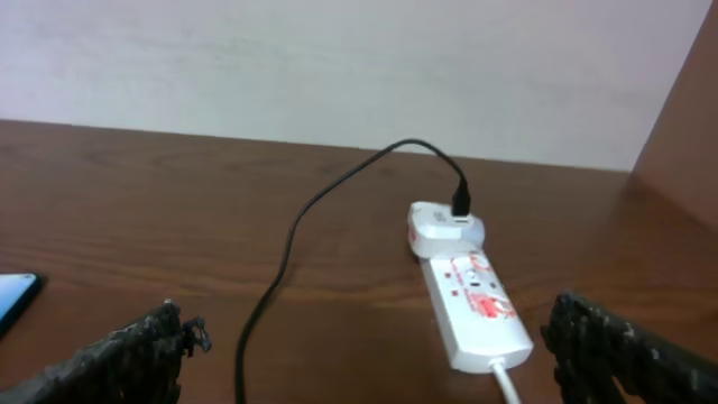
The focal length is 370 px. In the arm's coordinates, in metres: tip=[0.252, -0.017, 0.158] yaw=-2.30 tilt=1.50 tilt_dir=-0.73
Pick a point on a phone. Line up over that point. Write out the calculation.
Phone: pixel (20, 285)
Going straight down, the gripper lands: below the image
Gap right in the image ≈ -0.263 m
Gap up in the image ≈ 0.156 m
Image right, in the arm's axes = (cos(yaw), sin(yaw)) = (cos(-2.30), sin(-2.30)) = (-0.666, -0.746)
Image up, in the arm's axes = (-sin(yaw), cos(yaw)) = (0.746, -0.666)
Move = gap right × image right + gap up × image up = -0.263 × (-0.666, -0.746) + 0.156 × (0.746, -0.666) = (0.292, 0.092) m
Target = tip + move = (0.252, -0.017) + (0.292, 0.092) = (0.544, 0.075) m
Length of the move = √(0.292² + 0.092²) = 0.306 m
Lined up already (within 0.02 m)? 0.306 ≥ 0.02, so no
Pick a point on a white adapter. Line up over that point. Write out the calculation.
White adapter: pixel (485, 336)
Going straight down, the gripper lands: below the image
Gap right in the image ≈ 0.112 m
Gap up in the image ≈ 0.130 m
Image right, in the arm's axes = (cos(yaw), sin(yaw)) = (cos(-2.30), sin(-2.30)) = (-0.666, -0.746)
Image up, in the arm's axes = (-sin(yaw), cos(yaw)) = (0.746, -0.666)
Move = gap right × image right + gap up × image up = 0.112 × (-0.666, -0.746) + 0.130 × (0.746, -0.666) = (0.022, -0.170) m
Target = tip + move = (0.252, -0.017) + (0.022, -0.170) = (0.274, -0.187) m
Length of the move = √(0.022² + (-0.170)²) = 0.171 m
Lined up already (within 0.02 m)? 0.171 ≥ 0.02, so no
